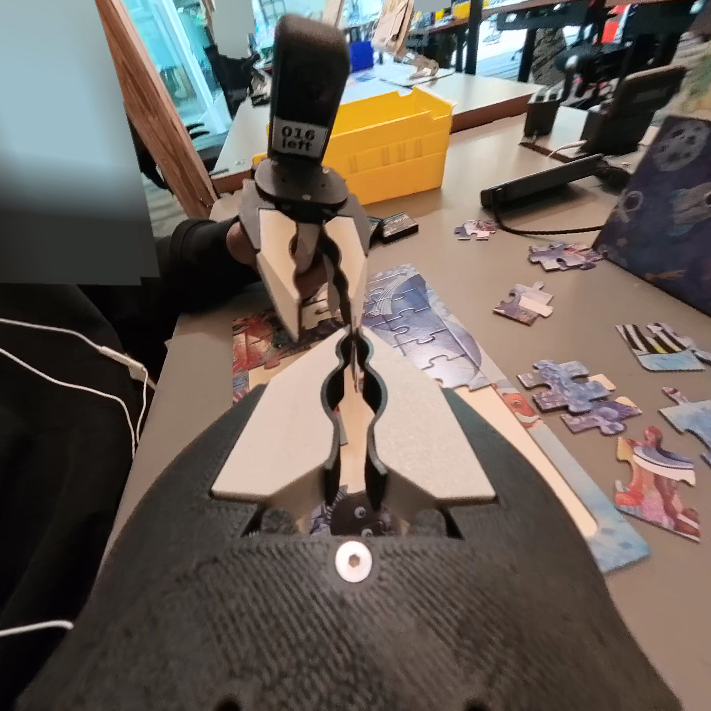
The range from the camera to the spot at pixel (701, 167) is 21.9 centimetres.
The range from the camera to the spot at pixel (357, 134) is 40.2 centimetres.
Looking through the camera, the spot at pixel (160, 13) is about 425.6 centimetres away.
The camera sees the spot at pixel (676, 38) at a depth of 147.0 centimetres.
